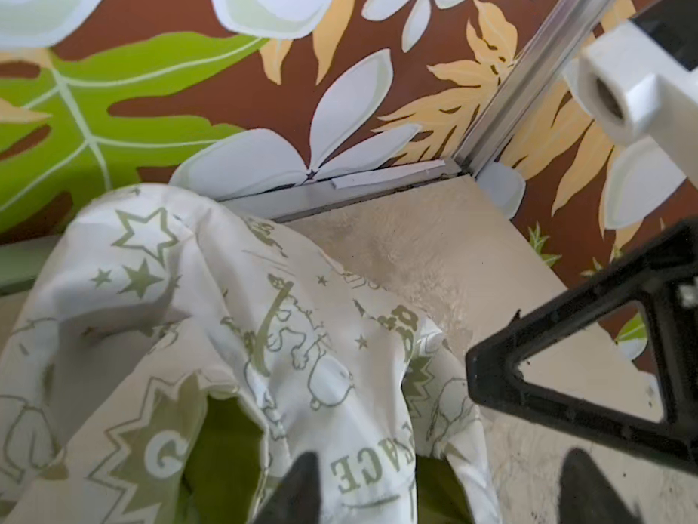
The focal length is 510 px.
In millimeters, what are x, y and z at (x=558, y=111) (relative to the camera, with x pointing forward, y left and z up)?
(485, -218, 147)

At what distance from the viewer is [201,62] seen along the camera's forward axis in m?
0.262

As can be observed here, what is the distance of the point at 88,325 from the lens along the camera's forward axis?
205 millimetres

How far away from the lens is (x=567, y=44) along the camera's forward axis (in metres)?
0.444

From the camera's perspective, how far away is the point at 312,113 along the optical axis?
1.135 feet

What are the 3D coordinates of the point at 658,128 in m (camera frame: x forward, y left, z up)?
(0.153, -0.105, 0.042)

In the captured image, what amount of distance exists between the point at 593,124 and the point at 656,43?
353 millimetres

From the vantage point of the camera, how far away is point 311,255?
0.251m

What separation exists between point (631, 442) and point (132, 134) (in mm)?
256

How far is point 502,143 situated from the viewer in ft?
1.732

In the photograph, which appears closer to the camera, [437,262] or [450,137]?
[437,262]

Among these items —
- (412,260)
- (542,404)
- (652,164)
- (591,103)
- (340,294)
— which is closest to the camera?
(542,404)

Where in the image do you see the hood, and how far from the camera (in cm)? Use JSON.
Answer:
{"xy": [159, 295], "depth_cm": 21.1}

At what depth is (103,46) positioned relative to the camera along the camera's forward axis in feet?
0.750

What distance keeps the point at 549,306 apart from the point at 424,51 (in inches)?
10.70

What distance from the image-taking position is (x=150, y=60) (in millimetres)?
246

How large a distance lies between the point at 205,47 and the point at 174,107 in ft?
0.119

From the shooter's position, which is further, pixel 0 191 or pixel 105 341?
pixel 0 191
